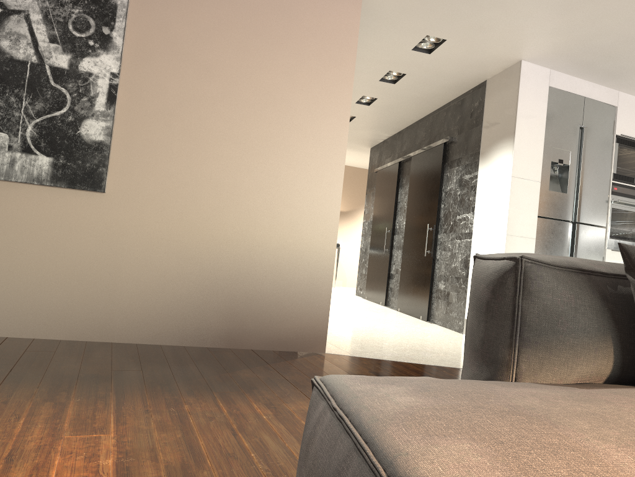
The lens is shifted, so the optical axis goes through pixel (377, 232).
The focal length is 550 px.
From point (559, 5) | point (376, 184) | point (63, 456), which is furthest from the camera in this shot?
point (376, 184)

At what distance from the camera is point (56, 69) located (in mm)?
3078

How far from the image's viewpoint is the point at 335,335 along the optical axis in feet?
14.3

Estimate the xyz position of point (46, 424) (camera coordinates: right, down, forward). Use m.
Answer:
(-1.06, 0.61, 1.75)

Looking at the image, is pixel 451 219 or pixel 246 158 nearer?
pixel 246 158

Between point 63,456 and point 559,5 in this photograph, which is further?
point 559,5

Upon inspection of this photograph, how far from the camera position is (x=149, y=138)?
3239 millimetres

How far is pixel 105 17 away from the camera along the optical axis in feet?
10.3

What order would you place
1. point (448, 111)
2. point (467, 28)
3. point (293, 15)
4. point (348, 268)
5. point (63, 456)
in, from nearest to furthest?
point (63, 456)
point (293, 15)
point (467, 28)
point (448, 111)
point (348, 268)

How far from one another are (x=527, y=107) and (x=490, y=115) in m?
0.47

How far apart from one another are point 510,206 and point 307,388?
2798mm

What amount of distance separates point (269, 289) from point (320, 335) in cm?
44

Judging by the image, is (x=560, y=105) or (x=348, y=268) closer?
(x=560, y=105)

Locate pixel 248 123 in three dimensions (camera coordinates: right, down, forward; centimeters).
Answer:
(-81, -68, 340)

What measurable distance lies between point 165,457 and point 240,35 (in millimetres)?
2627

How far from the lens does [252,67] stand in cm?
342

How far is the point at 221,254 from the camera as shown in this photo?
11.0 ft

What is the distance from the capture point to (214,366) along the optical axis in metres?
2.83

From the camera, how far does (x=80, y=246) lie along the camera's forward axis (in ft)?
10.3

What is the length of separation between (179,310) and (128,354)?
0.45 metres

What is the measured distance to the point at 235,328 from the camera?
3.36 meters

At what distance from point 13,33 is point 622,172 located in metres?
5.02

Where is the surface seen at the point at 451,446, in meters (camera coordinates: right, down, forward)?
(0.10, 0.28, 0.70)
